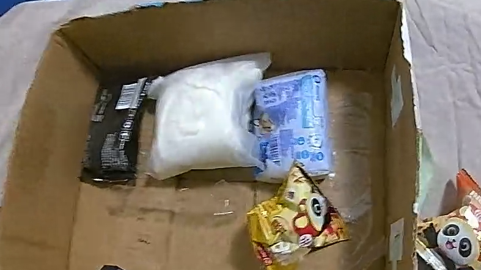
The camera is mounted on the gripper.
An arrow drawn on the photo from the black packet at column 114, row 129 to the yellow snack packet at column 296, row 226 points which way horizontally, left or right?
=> right
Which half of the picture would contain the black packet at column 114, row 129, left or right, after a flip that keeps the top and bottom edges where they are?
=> right
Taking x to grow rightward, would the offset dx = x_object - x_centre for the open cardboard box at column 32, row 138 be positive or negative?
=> negative
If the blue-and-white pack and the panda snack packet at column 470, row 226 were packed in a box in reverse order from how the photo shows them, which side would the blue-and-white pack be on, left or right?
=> right
